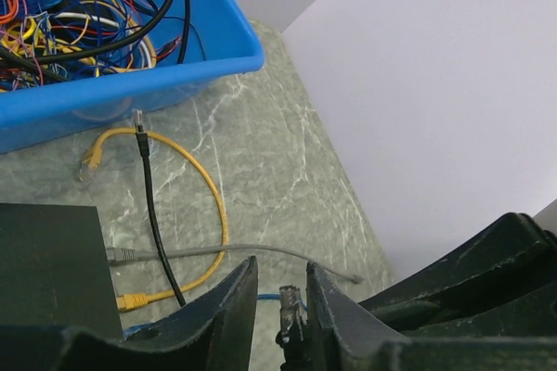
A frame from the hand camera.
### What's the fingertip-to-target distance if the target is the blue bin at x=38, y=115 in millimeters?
about 175 mm

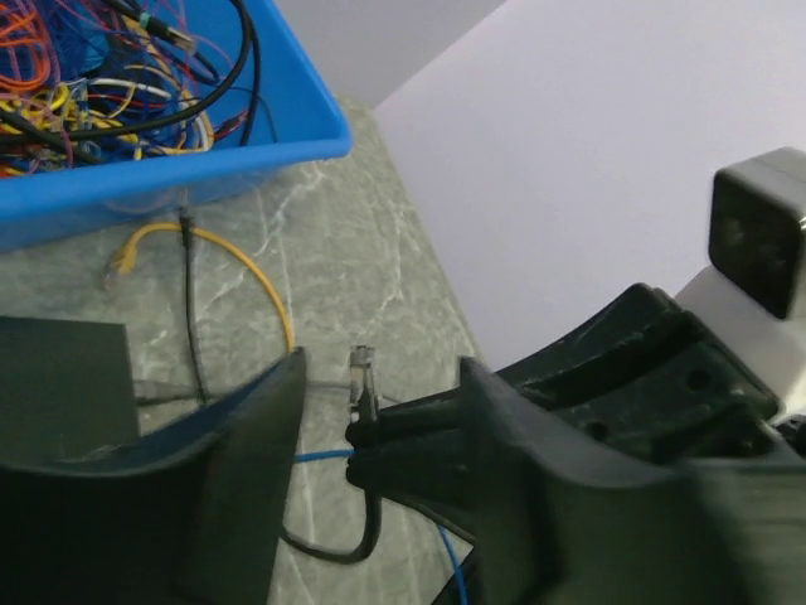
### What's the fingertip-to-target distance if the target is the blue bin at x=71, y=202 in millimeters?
about 175 mm

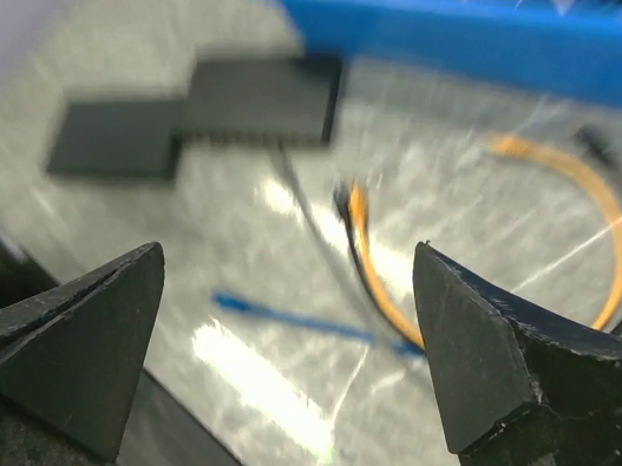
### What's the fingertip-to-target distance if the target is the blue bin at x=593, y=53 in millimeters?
about 288 mm

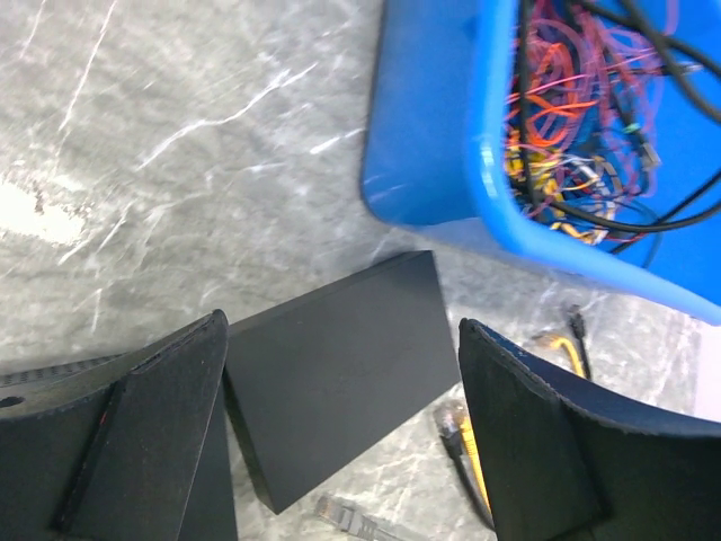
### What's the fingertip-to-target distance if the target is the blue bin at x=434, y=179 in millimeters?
about 111 mm

